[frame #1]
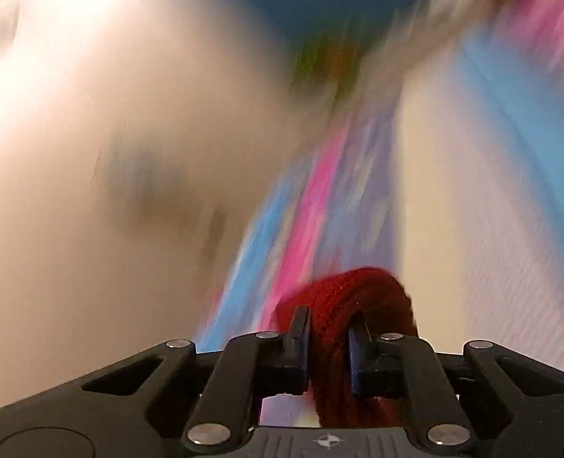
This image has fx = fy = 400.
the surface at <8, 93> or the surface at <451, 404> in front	the surface at <451, 404>
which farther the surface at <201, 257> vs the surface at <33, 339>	the surface at <201, 257>
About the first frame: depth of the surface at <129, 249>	1.84 m
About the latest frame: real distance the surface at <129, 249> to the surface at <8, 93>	1.07 m
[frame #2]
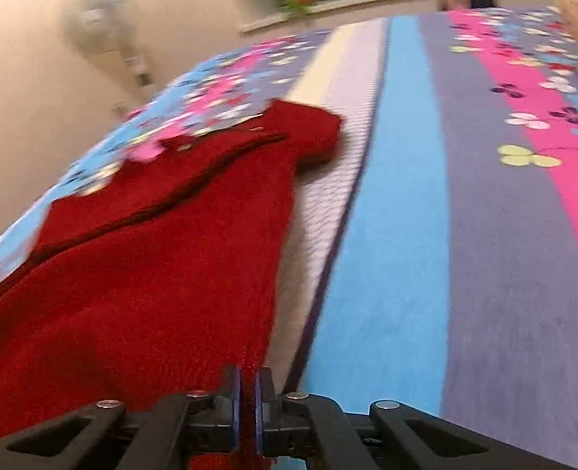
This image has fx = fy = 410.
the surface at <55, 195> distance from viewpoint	0.80 m
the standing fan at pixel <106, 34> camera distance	1.76 m
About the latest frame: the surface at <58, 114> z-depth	1.74 m
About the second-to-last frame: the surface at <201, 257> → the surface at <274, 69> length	1.04 m
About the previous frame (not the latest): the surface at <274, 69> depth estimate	1.96 m
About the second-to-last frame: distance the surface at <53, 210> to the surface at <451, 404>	1.90 m
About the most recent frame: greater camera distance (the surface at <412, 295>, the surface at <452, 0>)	the surface at <452, 0>
